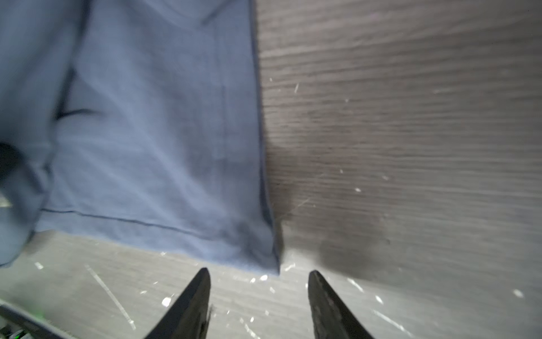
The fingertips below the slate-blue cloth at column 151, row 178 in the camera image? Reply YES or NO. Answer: YES
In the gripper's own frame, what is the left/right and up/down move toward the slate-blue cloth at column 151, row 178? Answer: left: 62 millimeters, up: 35 millimeters
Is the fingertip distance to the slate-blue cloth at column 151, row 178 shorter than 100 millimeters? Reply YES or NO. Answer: YES
